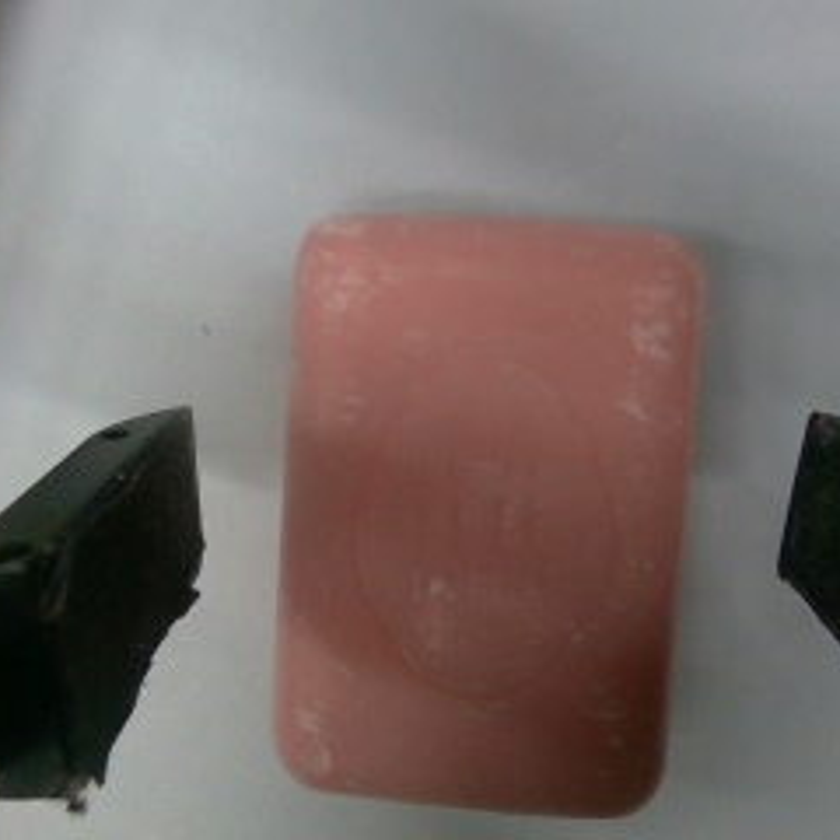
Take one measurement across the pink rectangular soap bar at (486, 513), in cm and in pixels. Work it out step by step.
True size ≈ 5.2 cm
Endpoints: (283, 500), (681, 527)
Apparent size = √((681 − 283)² + (527 − 500)²) = 399 px
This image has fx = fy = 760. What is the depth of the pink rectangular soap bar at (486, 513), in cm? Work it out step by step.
Depth = focal length × true size ÷ apparent size = 760 × 5.2 ÷ 399 = 9.9 cm
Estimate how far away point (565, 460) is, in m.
0.097
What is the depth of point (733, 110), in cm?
12.0
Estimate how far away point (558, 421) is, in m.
0.096
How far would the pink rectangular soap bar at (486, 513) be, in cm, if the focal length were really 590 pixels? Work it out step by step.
Depth = focal length × true size ÷ apparent size = 590 × 5.2 ÷ 399 = 7.7 cm
